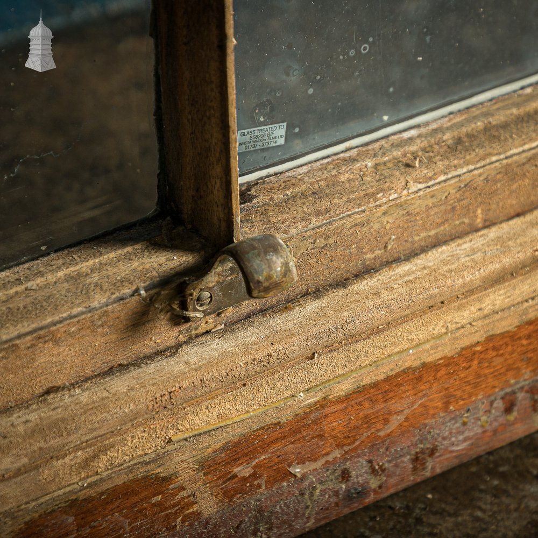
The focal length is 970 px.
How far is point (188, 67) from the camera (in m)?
0.456
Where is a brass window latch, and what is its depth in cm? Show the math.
Pixel: (240, 276)
Opposite edges: (175, 309), (289, 251)
Apparent size = √((289 − 175)² + (309 − 251)²) = 128 px
Actual size ≈ 6.2 cm
Distance = focal length × actual size ÷ apparent size = 970 × 6.2 ÷ 128 = 47.0 cm
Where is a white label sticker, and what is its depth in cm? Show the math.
Pixel: (261, 137)
Opposite edges: (237, 142), (285, 132)
Apparent size = √((285 − 237)² + (142 − 132)²) = 49 px
Actual size ≈ 2.7 cm
Distance = focal length × actual size ÷ apparent size = 970 × 2.7 ÷ 49 = 53.4 cm
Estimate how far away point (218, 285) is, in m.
0.485
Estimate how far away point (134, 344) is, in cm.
50.2
